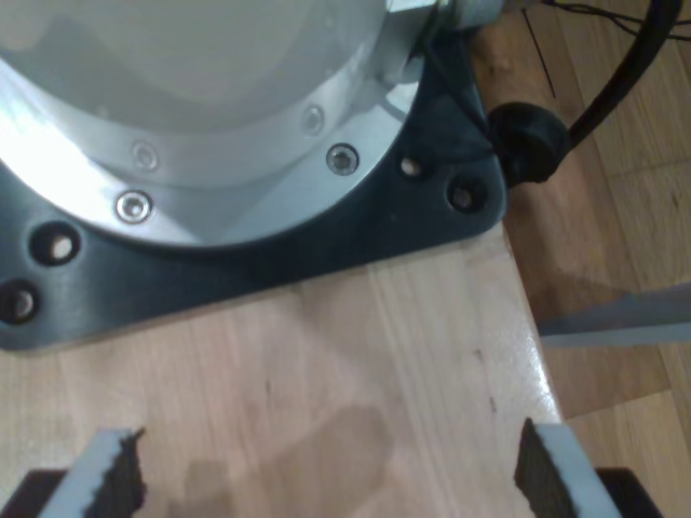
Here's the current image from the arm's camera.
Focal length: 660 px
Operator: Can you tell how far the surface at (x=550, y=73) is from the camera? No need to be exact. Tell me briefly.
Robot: 100 cm from the camera.
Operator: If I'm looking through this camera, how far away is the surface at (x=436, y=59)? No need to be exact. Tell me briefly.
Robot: Maybe 15 cm.
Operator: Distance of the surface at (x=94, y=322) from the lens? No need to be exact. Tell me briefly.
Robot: Depth: 17 cm.
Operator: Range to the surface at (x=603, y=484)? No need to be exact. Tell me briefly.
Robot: Estimated at 11 cm.
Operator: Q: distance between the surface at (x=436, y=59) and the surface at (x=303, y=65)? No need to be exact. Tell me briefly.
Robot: They're about 7 cm apart.
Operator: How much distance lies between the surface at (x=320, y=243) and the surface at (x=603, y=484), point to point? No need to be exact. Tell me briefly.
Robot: It comes to 8 cm.
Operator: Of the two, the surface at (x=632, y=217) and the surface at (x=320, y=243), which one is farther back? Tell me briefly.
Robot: My answer is the surface at (x=632, y=217).
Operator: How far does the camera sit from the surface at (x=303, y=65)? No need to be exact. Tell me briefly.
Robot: Close to 9 cm.
